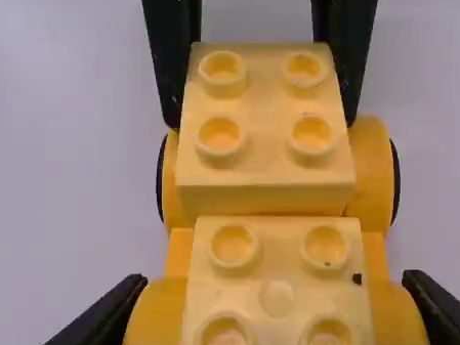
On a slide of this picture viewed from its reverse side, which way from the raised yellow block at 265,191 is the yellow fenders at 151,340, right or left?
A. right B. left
A. right
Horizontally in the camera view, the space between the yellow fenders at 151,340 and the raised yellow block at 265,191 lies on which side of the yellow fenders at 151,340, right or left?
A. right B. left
A. right
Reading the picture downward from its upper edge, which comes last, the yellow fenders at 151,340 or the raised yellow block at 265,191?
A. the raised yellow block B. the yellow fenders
B. the yellow fenders
